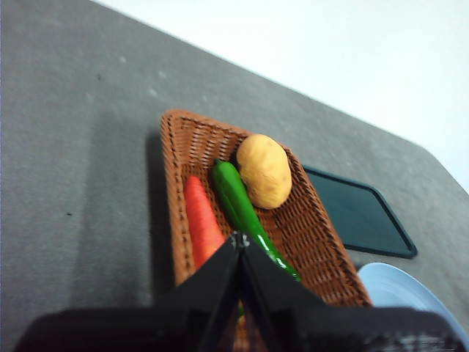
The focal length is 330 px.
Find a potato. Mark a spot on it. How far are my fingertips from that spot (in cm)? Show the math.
Where the fingertips would meet: pixel (239, 243), depth ≈ 13.3 cm
Potato: pixel (264, 171), depth ≈ 37.8 cm
Forward = object depth - fingertip depth = 37.8 - 13.3 = 24.5 cm
Right of the fingertips ≈ 2.8 cm
Down from the fingertips ≈ -3.3 cm
Total distance = √(forward² + right² + down²) = √(24.5² + 2.8² + (-3.3)²) = 24.9 cm
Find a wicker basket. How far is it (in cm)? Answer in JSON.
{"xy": [187, 140], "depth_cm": 39.7}
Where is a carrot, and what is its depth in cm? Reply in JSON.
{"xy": [203, 229], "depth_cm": 29.6}
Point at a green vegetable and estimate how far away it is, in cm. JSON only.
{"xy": [242, 207], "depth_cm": 35.5}
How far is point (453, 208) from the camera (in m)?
0.849
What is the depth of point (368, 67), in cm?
86.6
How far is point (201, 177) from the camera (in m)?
0.405
